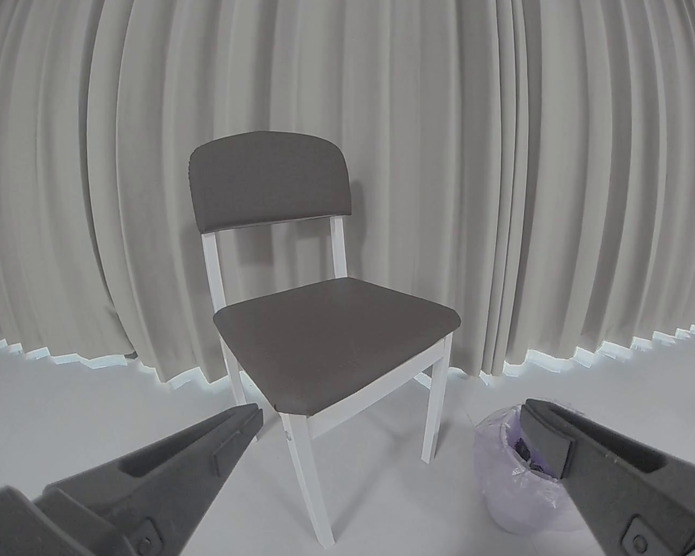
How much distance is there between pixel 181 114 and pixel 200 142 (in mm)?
108

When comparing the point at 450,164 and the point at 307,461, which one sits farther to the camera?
the point at 450,164

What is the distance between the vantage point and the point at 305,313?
530mm

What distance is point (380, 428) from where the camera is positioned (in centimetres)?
76.7

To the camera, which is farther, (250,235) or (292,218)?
(250,235)

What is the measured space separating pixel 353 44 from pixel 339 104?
0.202 meters

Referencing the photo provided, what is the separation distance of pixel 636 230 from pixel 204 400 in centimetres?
181.8

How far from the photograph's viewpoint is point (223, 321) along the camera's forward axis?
0.507m

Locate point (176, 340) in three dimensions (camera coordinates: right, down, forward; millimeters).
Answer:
(-644, 233, 952)

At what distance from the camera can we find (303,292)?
0.643 metres

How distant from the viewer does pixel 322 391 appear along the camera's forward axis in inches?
12.68

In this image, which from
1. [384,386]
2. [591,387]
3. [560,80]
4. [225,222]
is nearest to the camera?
[384,386]

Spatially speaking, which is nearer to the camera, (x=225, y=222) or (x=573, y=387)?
(x=225, y=222)

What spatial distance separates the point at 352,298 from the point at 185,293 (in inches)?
23.54

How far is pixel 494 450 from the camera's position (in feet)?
1.350

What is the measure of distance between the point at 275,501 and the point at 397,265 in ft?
2.376

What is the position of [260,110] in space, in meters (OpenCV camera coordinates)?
(-0.267, -0.490, 0.733)

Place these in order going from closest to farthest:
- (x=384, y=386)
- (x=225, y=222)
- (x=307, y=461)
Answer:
(x=307, y=461)
(x=384, y=386)
(x=225, y=222)

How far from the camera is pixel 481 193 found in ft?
2.492

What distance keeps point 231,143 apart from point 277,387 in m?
0.484

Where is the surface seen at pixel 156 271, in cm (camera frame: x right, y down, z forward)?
(-66.3, -1.8, 87.3)

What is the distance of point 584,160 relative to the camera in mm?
725

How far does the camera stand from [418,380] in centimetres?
97.5
